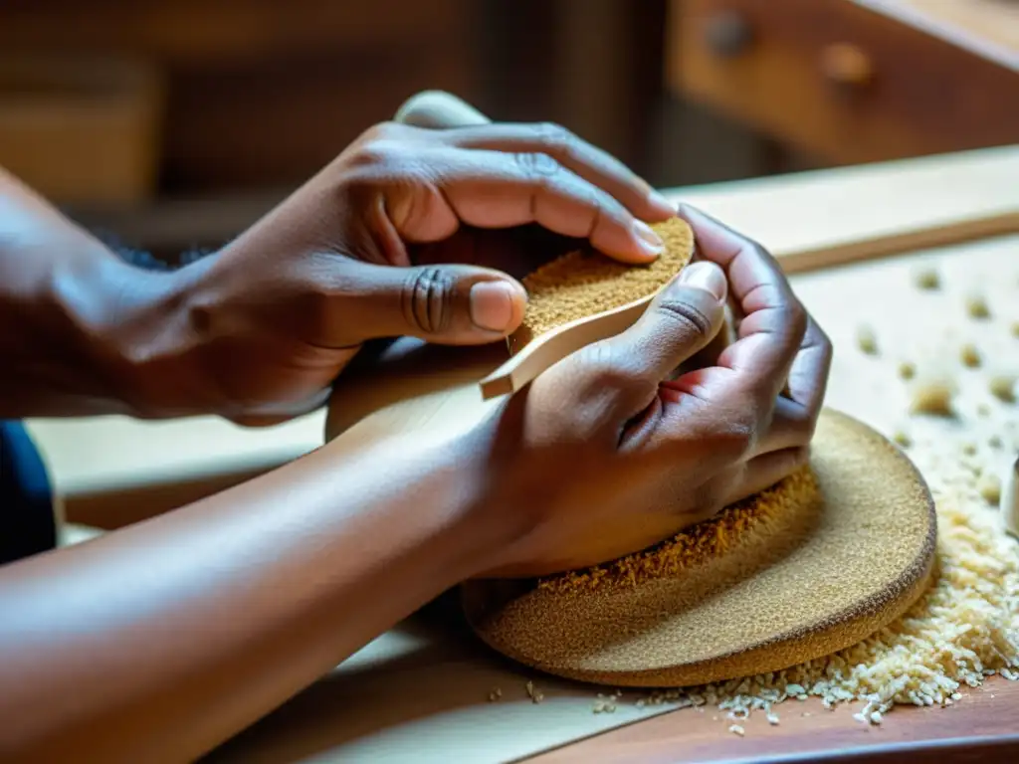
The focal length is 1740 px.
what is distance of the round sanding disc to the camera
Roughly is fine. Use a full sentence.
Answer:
The estimated depth of the round sanding disc from the camera is 26 in.
